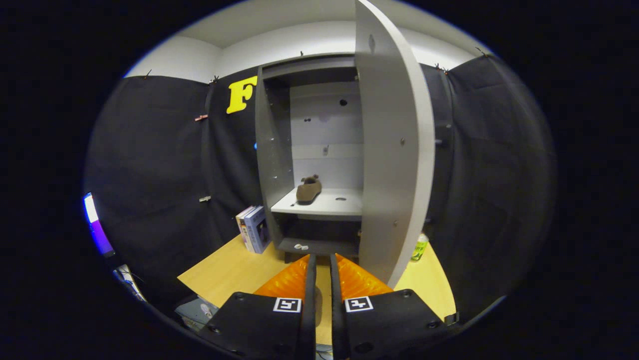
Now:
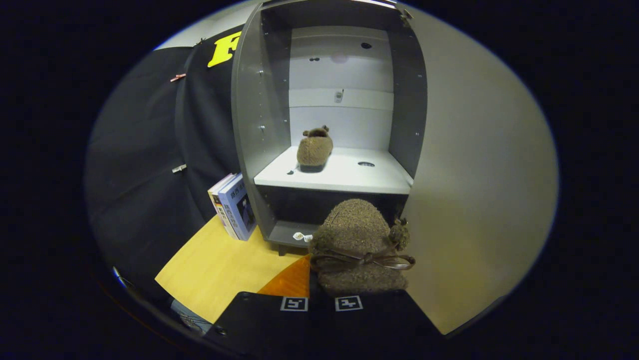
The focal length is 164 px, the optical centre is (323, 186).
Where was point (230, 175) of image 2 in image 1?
[251, 206]
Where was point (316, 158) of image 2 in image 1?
[307, 196]
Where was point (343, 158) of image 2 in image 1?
[326, 195]
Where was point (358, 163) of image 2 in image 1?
[336, 198]
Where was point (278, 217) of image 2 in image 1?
[285, 235]
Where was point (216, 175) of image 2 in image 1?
[236, 206]
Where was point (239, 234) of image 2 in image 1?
[256, 248]
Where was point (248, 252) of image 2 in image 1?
[261, 261]
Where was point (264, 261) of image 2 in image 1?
[273, 267]
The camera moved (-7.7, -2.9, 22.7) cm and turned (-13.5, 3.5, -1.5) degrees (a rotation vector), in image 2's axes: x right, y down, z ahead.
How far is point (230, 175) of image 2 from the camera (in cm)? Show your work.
In image 1: (251, 206)
Lens distortion: too large to triangulate
Estimated depth ~ 49.4 cm
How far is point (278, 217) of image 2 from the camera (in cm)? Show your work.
In image 1: (285, 235)
Lens distortion: too large to triangulate
Estimated depth ~ 46.0 cm
